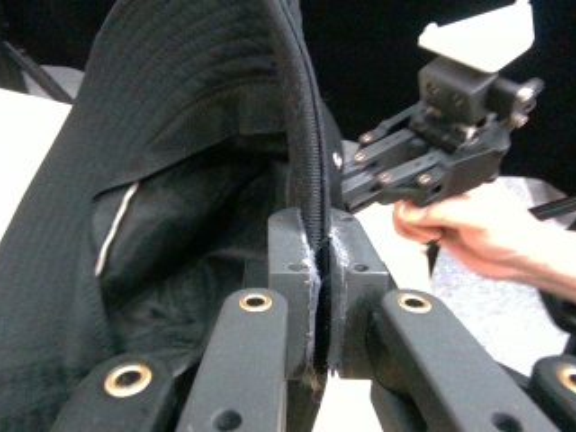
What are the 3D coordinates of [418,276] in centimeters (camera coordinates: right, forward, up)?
(12.0, 36.4, -5.6)

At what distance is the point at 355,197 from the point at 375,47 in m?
0.501

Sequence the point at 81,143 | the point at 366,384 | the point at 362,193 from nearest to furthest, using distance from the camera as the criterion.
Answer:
1. the point at 81,143
2. the point at 362,193
3. the point at 366,384

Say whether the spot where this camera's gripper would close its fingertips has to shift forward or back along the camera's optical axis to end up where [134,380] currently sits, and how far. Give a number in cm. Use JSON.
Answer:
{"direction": "back", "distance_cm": 5.8}

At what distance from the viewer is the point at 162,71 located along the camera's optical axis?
17.8 cm

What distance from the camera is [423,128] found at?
268mm

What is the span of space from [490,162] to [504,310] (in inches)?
46.77

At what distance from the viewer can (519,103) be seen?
0.803 ft

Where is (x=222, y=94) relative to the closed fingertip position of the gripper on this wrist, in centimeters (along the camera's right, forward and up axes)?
(-3.6, 6.2, 6.2)

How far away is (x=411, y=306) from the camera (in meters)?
0.072

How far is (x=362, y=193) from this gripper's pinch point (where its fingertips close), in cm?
13.9

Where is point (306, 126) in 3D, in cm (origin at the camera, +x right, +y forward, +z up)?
(0.4, 9.4, 2.1)

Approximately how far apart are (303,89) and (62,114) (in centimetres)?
43.5

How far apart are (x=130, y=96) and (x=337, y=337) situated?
160 millimetres

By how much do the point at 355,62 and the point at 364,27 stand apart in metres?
0.059

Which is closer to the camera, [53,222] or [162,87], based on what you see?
[162,87]

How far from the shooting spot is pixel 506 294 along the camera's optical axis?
4.249ft

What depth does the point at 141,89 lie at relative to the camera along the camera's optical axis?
18.5cm

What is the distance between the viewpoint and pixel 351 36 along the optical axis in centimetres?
64.8

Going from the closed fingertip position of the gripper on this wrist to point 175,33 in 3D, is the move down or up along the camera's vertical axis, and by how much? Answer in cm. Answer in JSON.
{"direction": "up", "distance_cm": 8.8}

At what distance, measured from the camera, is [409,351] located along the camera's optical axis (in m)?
0.061

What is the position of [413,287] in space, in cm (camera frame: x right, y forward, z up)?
(11.1, 35.2, -6.4)

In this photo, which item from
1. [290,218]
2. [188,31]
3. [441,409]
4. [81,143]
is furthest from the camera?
[81,143]

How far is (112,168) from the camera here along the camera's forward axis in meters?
0.202

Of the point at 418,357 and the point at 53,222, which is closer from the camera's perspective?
the point at 418,357

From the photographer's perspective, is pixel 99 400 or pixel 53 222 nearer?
pixel 99 400

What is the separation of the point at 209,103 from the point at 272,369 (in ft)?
0.485
